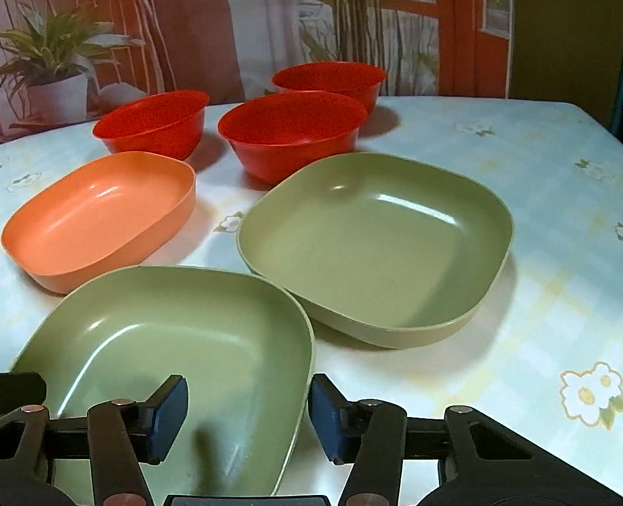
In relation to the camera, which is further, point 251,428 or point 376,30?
point 376,30

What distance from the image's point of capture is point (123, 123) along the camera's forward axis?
39.1 cm

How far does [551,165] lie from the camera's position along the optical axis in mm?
349

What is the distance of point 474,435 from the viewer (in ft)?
0.264

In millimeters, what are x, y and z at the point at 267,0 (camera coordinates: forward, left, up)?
(497, 47, 352)

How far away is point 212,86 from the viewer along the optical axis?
1.950ft

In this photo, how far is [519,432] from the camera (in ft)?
0.532

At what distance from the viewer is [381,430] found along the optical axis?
0.081 m

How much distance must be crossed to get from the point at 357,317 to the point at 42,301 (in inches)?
8.41

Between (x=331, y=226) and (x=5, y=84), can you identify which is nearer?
(x=331, y=226)

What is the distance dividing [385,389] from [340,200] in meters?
0.147

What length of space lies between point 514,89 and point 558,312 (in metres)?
0.441

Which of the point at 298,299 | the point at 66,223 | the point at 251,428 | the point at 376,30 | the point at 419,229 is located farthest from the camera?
the point at 376,30

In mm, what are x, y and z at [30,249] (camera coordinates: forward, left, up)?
(279, 225, 7)

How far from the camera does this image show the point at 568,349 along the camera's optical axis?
0.636 ft

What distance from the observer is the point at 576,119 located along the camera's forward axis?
44.7cm

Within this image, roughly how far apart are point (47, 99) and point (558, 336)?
796 mm

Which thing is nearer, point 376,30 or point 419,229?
point 419,229

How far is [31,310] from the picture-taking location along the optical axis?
0.238 m

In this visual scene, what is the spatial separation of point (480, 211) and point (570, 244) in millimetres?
86

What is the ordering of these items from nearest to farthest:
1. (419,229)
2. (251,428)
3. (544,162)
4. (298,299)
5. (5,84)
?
(251,428), (298,299), (419,229), (544,162), (5,84)

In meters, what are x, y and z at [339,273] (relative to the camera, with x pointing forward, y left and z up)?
(0.244, -0.017, -0.012)

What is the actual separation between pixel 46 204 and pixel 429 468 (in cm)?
34.9
